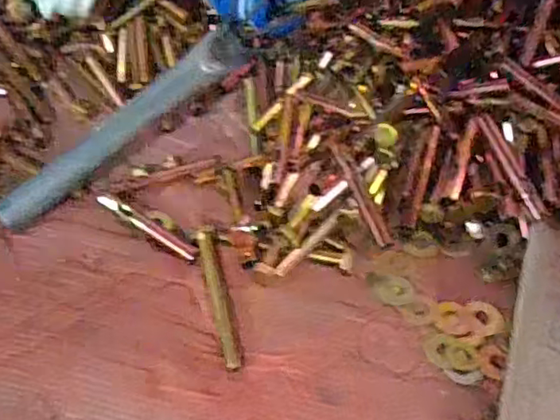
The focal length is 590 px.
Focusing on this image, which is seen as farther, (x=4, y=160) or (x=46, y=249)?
(x=4, y=160)

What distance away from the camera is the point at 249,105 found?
1.683 ft

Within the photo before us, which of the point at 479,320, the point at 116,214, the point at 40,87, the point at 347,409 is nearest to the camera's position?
the point at 347,409

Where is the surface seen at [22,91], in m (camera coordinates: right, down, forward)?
(-0.217, -0.100, 0.500)

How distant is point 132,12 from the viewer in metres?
0.54

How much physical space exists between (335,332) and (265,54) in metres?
0.28

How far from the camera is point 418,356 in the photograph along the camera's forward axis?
343mm

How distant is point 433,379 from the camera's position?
0.33 meters

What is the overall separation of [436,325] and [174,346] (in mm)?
157

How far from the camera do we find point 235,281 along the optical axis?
37.7 cm

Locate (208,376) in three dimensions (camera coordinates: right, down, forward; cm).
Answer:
(-4.0, 9.2, 32.7)

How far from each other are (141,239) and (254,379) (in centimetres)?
12.6

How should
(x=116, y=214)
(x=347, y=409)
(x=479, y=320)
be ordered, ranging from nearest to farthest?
(x=347, y=409)
(x=479, y=320)
(x=116, y=214)

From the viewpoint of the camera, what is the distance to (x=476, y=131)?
428 millimetres

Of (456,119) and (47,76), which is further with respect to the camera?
(47,76)

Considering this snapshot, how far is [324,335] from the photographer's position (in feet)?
1.14

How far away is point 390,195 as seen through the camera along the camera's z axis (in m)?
0.42

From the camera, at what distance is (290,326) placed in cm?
35.2

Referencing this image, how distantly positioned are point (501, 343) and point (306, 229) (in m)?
0.14

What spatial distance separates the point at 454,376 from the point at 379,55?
27.1cm

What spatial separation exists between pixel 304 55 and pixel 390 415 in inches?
12.41

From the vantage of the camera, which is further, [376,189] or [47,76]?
[47,76]

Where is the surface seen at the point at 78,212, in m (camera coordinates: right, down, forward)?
(-0.138, 0.002, 0.406)
